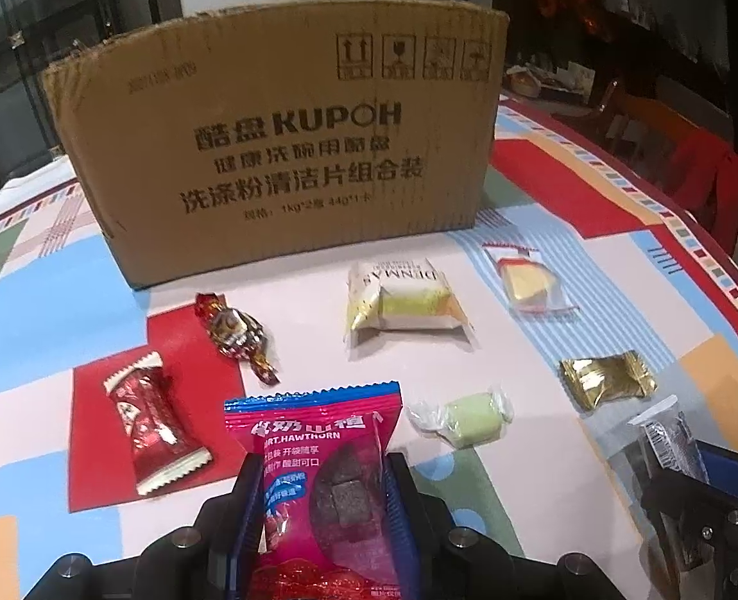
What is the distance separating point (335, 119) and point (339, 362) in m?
0.120

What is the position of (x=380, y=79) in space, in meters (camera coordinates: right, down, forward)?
(0.009, -0.109, 0.174)

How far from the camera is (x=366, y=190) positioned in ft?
0.727

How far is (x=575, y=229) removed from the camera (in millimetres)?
280

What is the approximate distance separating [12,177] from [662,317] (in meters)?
1.845

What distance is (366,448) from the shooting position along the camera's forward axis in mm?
104

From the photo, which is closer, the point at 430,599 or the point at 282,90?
the point at 430,599

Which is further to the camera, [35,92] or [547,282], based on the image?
[35,92]

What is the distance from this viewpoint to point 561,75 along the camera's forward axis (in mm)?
2084

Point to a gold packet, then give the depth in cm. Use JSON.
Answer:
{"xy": [608, 380], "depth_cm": 17.1}

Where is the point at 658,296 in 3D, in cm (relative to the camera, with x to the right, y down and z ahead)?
(21.3, -1.3, 23.4)

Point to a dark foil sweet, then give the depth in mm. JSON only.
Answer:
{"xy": [235, 335], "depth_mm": 174}

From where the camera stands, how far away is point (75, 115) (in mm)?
133

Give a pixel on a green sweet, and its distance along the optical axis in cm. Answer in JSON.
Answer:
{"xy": [470, 422], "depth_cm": 15.3}

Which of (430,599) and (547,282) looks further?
(547,282)

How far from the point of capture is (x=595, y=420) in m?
0.164

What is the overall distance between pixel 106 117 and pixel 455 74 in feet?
0.560

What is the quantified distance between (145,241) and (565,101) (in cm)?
258.7

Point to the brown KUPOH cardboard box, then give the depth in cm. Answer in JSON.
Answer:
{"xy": [283, 165], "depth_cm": 19.5}

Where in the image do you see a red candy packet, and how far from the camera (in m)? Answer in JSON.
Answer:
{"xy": [149, 422], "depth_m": 0.137}

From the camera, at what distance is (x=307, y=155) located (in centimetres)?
19.4

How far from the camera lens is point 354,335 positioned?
196 mm

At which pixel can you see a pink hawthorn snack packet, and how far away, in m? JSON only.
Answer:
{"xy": [322, 441], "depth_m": 0.100}
